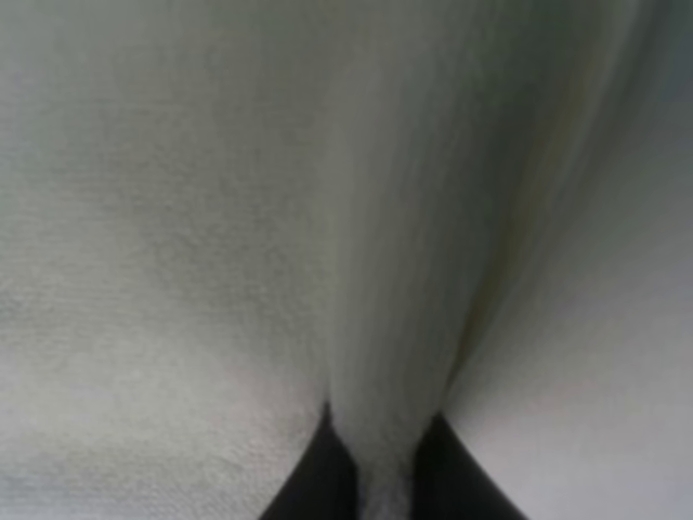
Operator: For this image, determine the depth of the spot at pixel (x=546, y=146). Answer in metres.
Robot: It's about 0.101 m away.
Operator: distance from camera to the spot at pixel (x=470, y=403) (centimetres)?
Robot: Estimated at 11.8 cm.
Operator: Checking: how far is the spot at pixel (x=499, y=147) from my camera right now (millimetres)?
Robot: 101 mm, roughly.
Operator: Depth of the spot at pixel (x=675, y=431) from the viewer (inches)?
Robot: Around 4.7 in.
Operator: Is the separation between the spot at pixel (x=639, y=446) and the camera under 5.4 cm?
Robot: Nope
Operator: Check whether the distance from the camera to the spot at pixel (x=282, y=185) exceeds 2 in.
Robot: Yep
